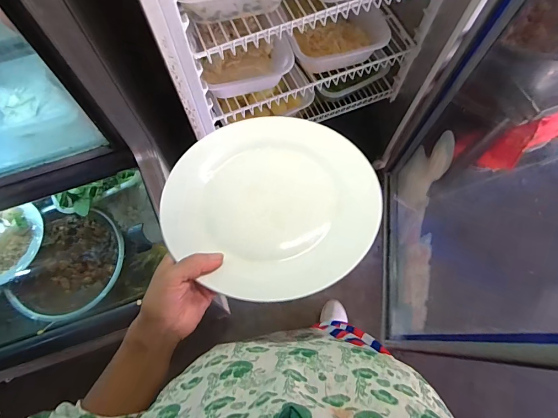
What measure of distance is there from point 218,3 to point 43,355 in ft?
3.60

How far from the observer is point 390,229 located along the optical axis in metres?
1.12

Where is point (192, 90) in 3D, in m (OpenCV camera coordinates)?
(-0.141, -0.192, 0.550)

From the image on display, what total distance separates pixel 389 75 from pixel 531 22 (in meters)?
0.31

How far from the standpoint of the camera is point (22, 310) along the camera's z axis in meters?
0.88

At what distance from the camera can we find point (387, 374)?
308mm

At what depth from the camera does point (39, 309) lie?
88.6 cm

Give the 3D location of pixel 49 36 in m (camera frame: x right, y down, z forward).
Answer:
(-0.310, -0.233, 0.447)

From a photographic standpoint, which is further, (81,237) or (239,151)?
(81,237)

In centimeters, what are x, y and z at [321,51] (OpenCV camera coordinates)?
(9.3, -35.2, 77.3)

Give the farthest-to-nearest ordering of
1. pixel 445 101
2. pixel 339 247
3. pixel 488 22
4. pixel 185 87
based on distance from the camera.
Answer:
pixel 445 101 > pixel 488 22 > pixel 185 87 > pixel 339 247

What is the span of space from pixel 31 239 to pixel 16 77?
422 millimetres

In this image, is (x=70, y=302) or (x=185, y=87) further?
(x=70, y=302)

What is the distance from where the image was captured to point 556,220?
1530 millimetres

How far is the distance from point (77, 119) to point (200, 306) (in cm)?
56.1

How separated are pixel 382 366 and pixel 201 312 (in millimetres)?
191

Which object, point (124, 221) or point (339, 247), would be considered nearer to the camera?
point (339, 247)

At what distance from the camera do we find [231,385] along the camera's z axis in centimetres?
28.3

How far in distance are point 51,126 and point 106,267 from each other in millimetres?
433

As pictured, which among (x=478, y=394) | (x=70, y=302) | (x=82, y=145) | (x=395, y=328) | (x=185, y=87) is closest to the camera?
(x=185, y=87)

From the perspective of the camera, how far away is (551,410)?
1268 mm

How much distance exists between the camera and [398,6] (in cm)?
83.1

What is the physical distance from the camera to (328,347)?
13.69 inches
